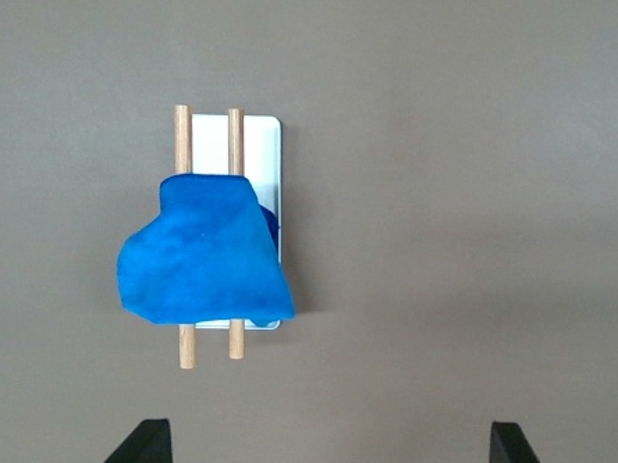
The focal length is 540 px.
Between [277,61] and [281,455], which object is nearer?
[277,61]

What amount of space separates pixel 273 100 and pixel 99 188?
0.721 ft

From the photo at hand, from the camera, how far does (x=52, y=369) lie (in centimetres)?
66.3

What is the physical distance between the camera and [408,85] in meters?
0.597

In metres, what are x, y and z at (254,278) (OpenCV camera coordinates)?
(-0.051, 0.045, 0.515)

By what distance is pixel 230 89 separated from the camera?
0.611m

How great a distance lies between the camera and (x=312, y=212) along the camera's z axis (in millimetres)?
621

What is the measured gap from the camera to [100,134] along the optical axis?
627 millimetres

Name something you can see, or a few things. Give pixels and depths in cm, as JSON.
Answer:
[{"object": "towel", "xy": [201, 270], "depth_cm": 48.9}, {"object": "rack", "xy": [265, 145], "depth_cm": 60.4}]

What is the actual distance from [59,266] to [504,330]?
525 millimetres

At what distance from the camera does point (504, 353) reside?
24.58 inches

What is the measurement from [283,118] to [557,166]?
31.7cm

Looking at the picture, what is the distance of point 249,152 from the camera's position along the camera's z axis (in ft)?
1.986

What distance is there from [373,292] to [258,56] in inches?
11.60

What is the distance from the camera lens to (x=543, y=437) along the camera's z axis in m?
0.633

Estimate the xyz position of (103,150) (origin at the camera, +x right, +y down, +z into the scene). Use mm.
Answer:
(-226, -89, 629)

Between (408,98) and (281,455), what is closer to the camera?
(408,98)
